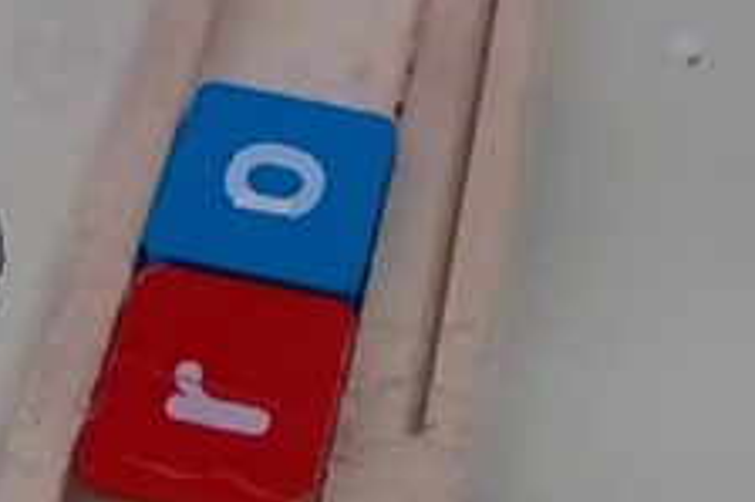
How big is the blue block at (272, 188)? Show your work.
Real size ≈ 3.1 cm
Opposite edges: (166, 167), (380, 211)
Size in pixels = sqrt((380 - 166)^2 + (211 - 167)^2) = 218 px
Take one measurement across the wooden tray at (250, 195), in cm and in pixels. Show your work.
Real size ≈ 5.9 cm
Opposite edges: (95, 167), (503, 241)
Size in pixels = sqrt((503 - 95)^2 + (241 - 167)^2) = 415 px
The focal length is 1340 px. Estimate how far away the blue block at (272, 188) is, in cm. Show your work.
Distance from the camera = focal length * real size / size in pixels = 1340 * 3.1 / 218 = 19.1 cm
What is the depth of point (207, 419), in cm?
16.8
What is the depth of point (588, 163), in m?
0.20
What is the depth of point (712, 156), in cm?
20.2
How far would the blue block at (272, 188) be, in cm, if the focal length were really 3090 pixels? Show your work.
Distance from the camera = focal length * real size / size in pixels = 3090 * 3.1 / 218 = 43.9 cm
